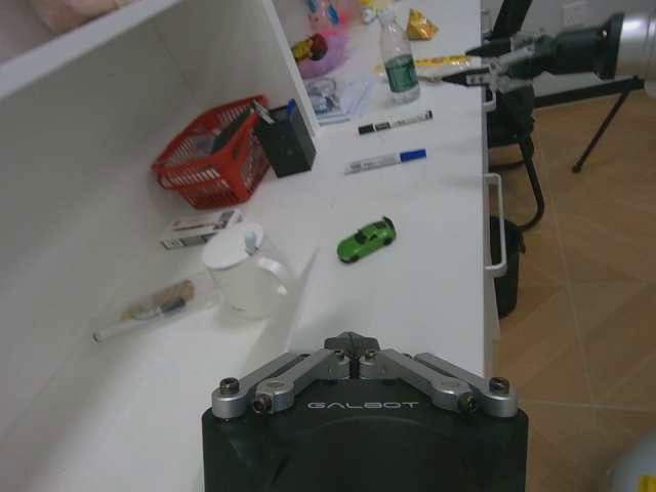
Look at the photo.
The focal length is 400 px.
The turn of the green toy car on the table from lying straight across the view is 17 deg.
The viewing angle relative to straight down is 53 deg.
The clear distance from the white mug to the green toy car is 0.072m.
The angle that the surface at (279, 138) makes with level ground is 90 deg.
